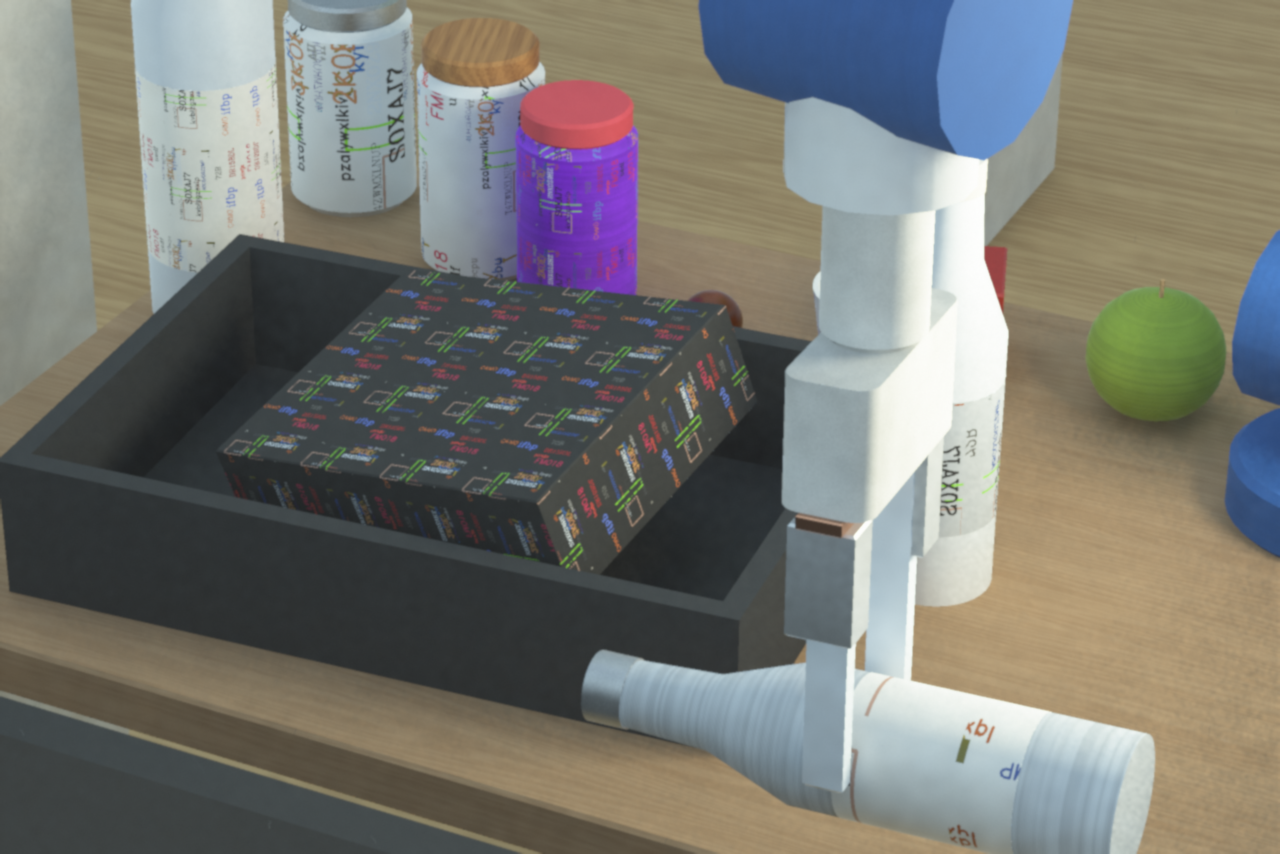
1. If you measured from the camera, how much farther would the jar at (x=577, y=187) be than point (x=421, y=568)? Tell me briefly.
29 centimetres farther.
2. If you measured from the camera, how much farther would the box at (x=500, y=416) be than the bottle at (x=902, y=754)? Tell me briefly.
30 centimetres farther.
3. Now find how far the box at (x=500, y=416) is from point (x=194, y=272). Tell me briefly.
Roughly 33 centimetres.
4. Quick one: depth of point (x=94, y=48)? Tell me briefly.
Approximately 387 centimetres.
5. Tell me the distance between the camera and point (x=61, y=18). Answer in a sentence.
It's about 222 centimetres away.
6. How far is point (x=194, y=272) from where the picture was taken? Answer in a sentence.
The camera is 194 centimetres from point (x=194, y=272).
